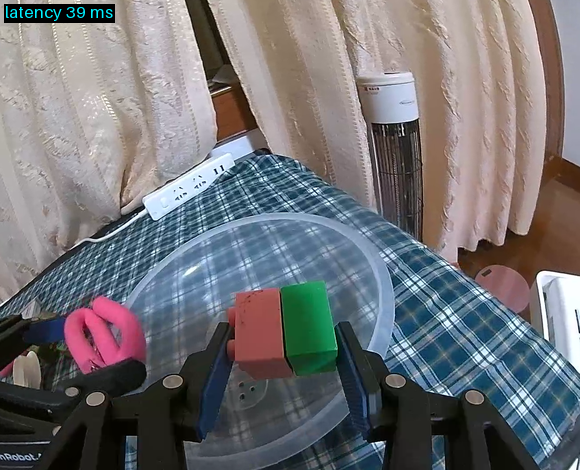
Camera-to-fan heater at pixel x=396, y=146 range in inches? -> 20.9 inches
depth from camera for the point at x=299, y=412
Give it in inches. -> 5.4 inches
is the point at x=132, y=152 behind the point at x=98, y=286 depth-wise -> yes
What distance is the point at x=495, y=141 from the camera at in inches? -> 30.0 inches
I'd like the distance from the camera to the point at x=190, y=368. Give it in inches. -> 3.1 inches
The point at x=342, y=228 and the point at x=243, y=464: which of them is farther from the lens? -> the point at x=342, y=228
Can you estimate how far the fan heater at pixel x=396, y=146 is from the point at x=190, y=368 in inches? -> 22.5 inches
